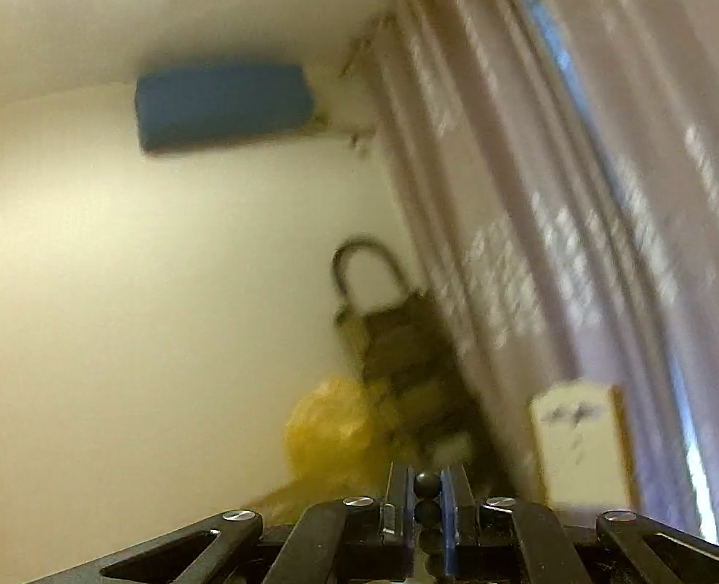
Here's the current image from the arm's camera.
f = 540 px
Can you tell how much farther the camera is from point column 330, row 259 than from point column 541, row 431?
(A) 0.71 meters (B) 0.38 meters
A
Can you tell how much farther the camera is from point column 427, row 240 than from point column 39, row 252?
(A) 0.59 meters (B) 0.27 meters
A
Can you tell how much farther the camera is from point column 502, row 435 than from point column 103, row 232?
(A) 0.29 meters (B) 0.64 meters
A
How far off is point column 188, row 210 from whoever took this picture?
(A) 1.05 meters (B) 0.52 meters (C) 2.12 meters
C
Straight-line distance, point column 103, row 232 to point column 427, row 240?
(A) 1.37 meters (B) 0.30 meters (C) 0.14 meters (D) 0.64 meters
A
